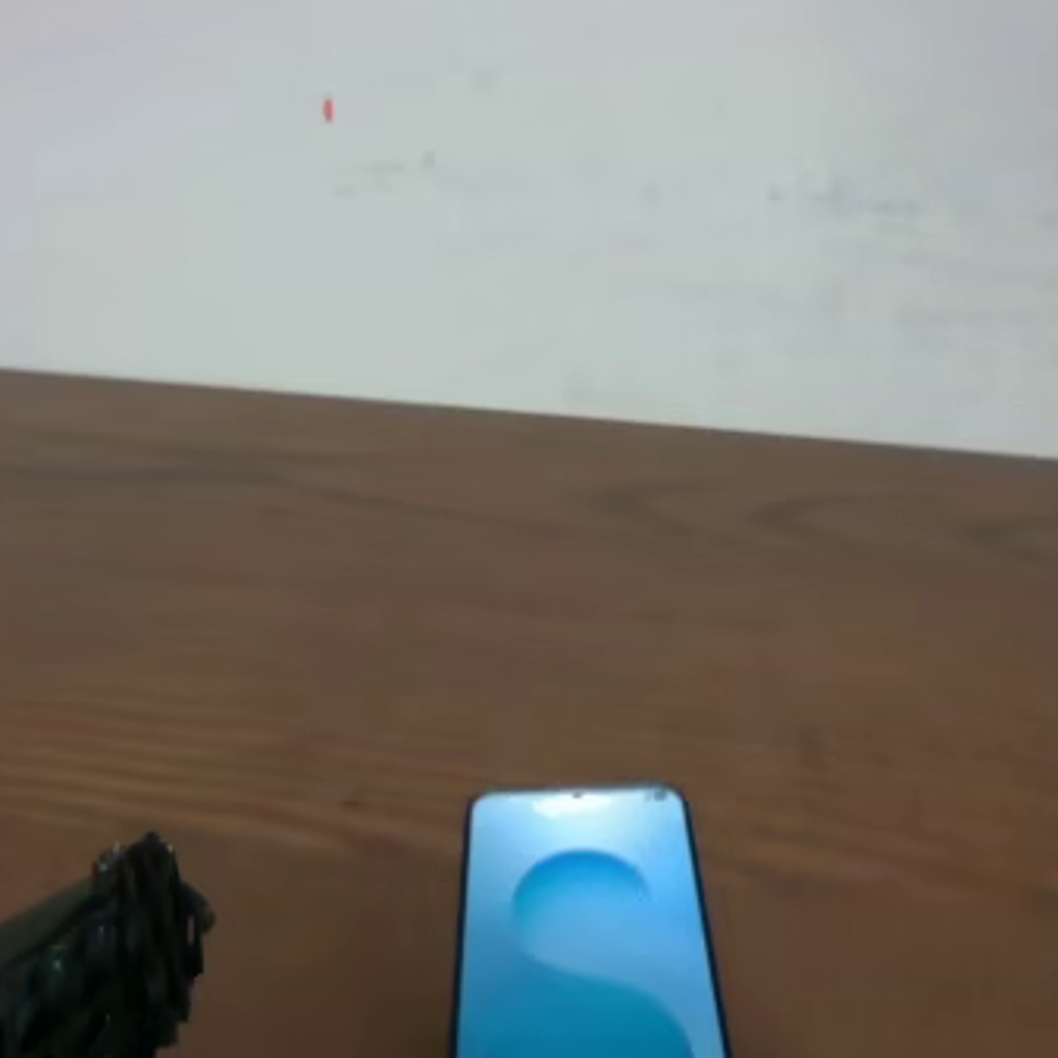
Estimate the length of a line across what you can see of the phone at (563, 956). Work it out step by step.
Real size ≈ 7.4 cm
Opposite edges: (458, 956), (712, 956)
Size in the image = 712 − 458 = 254 px
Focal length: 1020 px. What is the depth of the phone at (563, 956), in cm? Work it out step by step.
Distance = focal length × real size ÷ size in the image = 1020 × 7.4 ÷ 254 = 29.7 cm
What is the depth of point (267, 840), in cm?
33.4
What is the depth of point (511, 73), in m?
0.53
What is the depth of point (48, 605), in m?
0.43
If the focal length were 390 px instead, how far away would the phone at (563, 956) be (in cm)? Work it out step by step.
Distance = focal length × real size ÷ size in the image = 390 × 7.4 ÷ 254 = 11.4 cm
